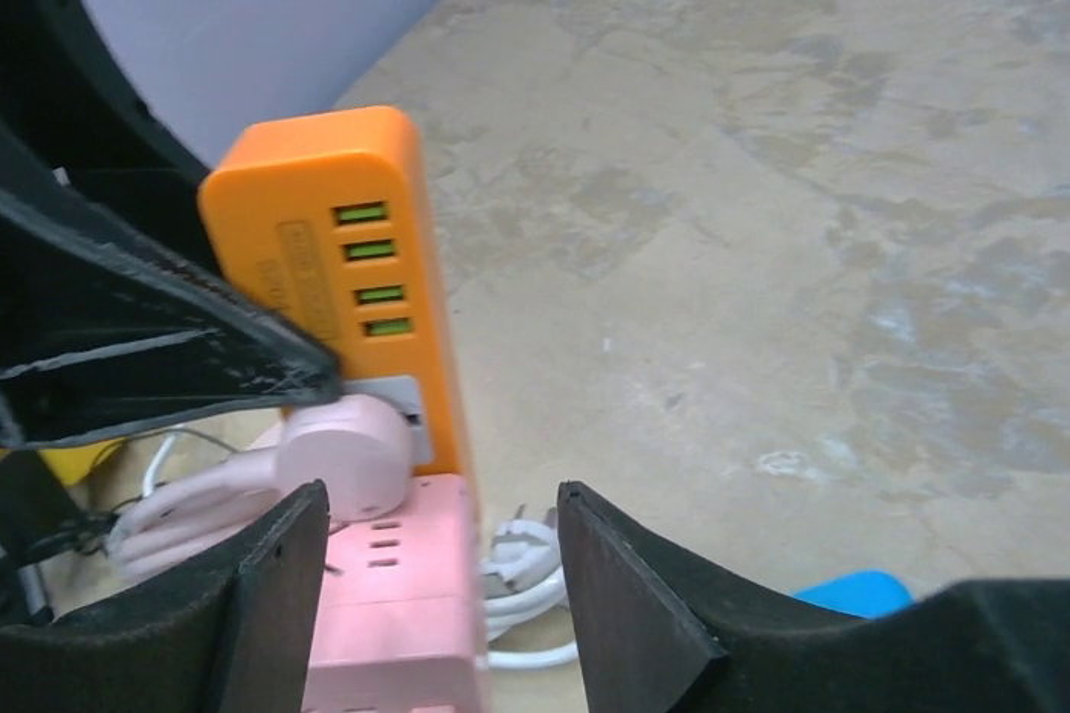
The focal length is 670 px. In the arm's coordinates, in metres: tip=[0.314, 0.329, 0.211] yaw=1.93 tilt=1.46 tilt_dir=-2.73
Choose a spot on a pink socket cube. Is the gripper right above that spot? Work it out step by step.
Pink socket cube: pixel (403, 609)
Going straight down, the gripper lands at: (633, 670)
Offset right in the image ~ -0.022 m
Offset up in the image ~ -0.016 m, after correcting for the viewing angle (in raw pixels, the point is above the landing spot)
Image right, in the arm's axes = (cos(yaw), sin(yaw)) = (cos(1.93), sin(1.93)) = (-0.352, 0.936)
Image up, in the arm's axes = (-sin(yaw), cos(yaw)) = (-0.936, -0.352)
Move = offset right * image right + offset up * image up = -0.022 * (-0.352, 0.936) + (-0.016) * (-0.936, -0.352) = (0.023, -0.015) m
New position = tip + move = (0.314, 0.329) + (0.023, -0.015) = (0.337, 0.314) m
Distance to move = sqrt(0.023**2 + (-0.015)**2) = 0.027 m
Lined up (within 0.02 m)? 0.027 >= 0.02, so no
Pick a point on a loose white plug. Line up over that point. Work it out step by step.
Loose white plug: pixel (530, 545)
Going straight down, the gripper lands at: (633, 670)
Offset right in the image ~ -0.042 m
Offset up in the image ~ 0.063 m
Image right, in the arm's axes = (cos(yaw), sin(yaw)) = (cos(1.93), sin(1.93)) = (-0.352, 0.936)
Image up, in the arm's axes = (-sin(yaw), cos(yaw)) = (-0.936, -0.352)
Move = offset right * image right + offset up * image up = -0.042 * (-0.352, 0.936) + 0.063 * (-0.936, -0.352) = (-0.044, -0.061) m
New position = tip + move = (0.314, 0.329) + (-0.044, -0.061) = (0.270, 0.268) m
Distance to move = sqrt((-0.044)**2 + (-0.061)**2) = 0.075 m
Lined up before moving (within 0.02 m)? 0.075 >= 0.02, so no
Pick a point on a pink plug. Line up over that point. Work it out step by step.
Pink plug: pixel (351, 440)
Going straight down, the gripper lands at: (633, 670)
Offset right in the image ~ -0.026 m
Offset up in the image ~ 0.019 m
Image right, in the arm's axes = (cos(yaw), sin(yaw)) = (cos(1.93), sin(1.93)) = (-0.352, 0.936)
Image up, in the arm's axes = (-sin(yaw), cos(yaw)) = (-0.936, -0.352)
Move = offset right * image right + offset up * image up = -0.026 * (-0.352, 0.936) + 0.019 * (-0.936, -0.352) = (-0.009, -0.031) m
New position = tip + move = (0.314, 0.329) + (-0.009, -0.031) = (0.305, 0.298) m
Distance to move = sqrt((-0.009)**2 + (-0.031)**2) = 0.032 m
Lined up before moving (within 0.02 m)? 0.032 >= 0.02, so no
